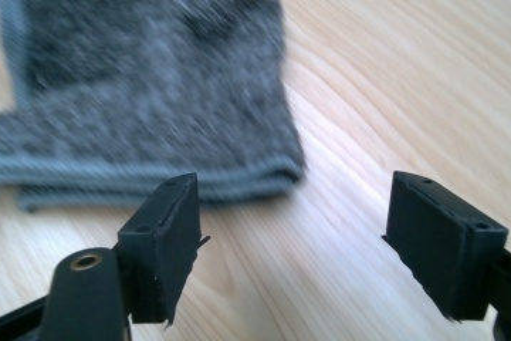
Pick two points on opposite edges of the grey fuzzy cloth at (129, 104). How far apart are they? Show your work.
Real size ≈ 13.5 cm
Edge pixels: (19, 104), (286, 104)
Apparent size = 286 - 19 = 267 px
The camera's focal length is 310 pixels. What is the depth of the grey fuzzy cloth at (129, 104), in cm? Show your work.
Distance = focal length * real size / apparent size = 310 * 13.5 / 267 = 15.7 cm
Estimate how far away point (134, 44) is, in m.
0.170
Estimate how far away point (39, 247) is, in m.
0.130
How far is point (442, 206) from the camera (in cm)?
7.5
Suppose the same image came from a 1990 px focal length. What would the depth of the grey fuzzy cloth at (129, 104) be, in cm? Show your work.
Distance = focal length * real size / apparent size = 1990 * 13.5 / 267 = 100.6 cm
